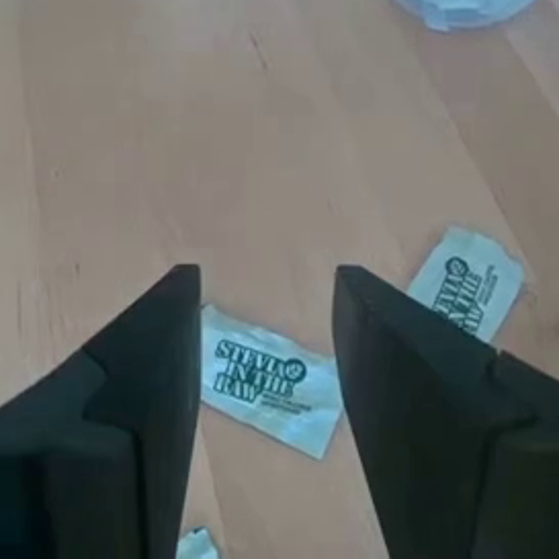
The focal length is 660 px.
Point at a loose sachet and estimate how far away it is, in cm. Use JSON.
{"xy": [273, 379], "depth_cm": 23.7}
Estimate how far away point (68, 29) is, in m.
0.335
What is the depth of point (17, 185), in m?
0.285
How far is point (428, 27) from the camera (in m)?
0.330
